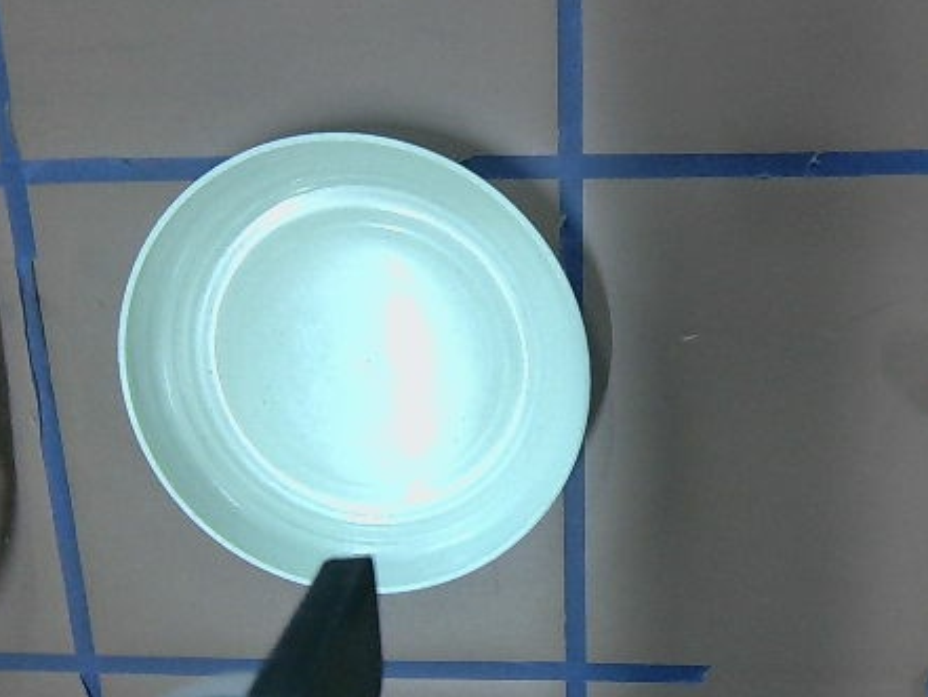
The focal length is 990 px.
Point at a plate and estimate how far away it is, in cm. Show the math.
Position in the image: (356, 346)
Opposite edges: (118, 333), (589, 388)
Apparent size = sqrt((589 - 118)^2 + (388 - 333)^2) = 474 px
Physical size ≈ 19.6 cm
Distance = focal length * physical size / apparent size = 990 * 19.6 / 474 = 40.9 cm
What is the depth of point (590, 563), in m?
0.451
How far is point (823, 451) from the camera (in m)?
0.433
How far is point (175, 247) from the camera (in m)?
0.403
